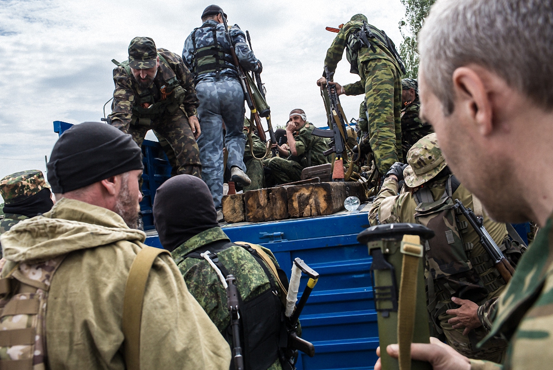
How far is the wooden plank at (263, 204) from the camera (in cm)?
351.0
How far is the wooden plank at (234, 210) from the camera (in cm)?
367.6
